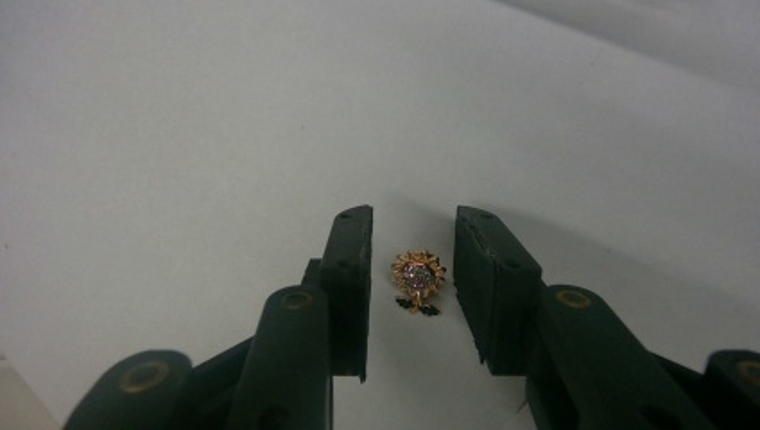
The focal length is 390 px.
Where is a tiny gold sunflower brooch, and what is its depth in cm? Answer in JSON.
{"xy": [416, 278], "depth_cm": 11.4}
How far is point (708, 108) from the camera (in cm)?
9.8
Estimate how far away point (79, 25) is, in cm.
17.1
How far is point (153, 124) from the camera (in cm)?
15.4
